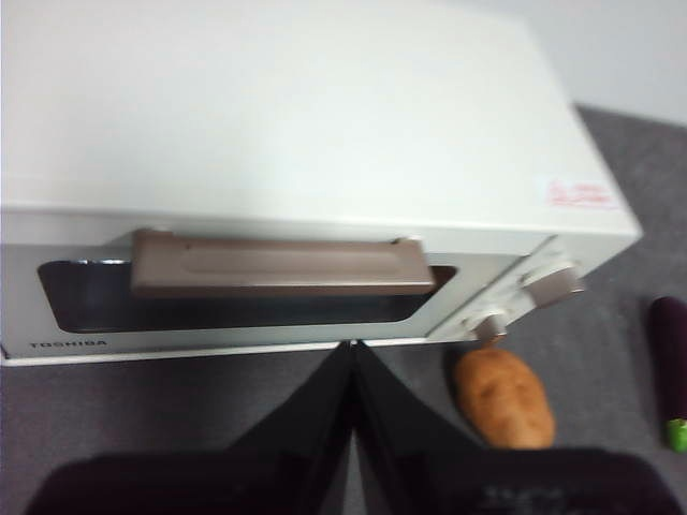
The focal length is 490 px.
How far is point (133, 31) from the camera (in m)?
0.243
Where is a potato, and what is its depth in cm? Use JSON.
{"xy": [501, 396], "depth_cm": 38.1}
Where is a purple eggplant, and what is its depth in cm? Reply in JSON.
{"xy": [667, 311], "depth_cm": 53.2}
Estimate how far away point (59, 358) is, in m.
0.310
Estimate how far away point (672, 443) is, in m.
0.462
